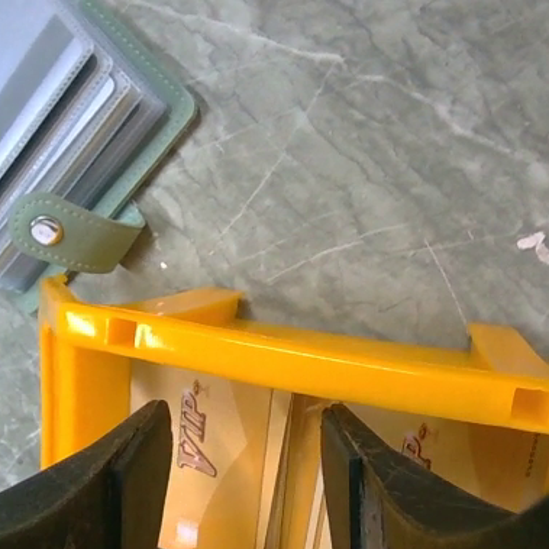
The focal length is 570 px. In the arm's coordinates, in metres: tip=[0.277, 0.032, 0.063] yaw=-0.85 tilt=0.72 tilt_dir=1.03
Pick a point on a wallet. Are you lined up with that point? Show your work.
Wallet: pixel (19, 116)
Spot straight below the gripper: (299, 360)
Offset right in the picture ≈ -0.087 m
Offset up in the picture ≈ 0.082 m
Picture right, in the arm's axes = (cos(yaw), sin(yaw)) = (cos(-0.85), sin(-0.85)) = (0.660, -0.751)
Picture up, in the arm's axes = (-sin(yaw), cos(yaw)) = (0.751, 0.660)
Move = offset right · picture right + offset up · picture up = -0.087 · (0.660, -0.751) + 0.082 · (0.751, 0.660) = (0.004, 0.119) m
Target = tip + move = (0.277, 0.032) + (0.004, 0.119) = (0.281, 0.151) m
Distance to move = √(0.004² + 0.119²) = 0.119 m
Lined up (within 0.02 m)? 0.119 ≥ 0.02, so no
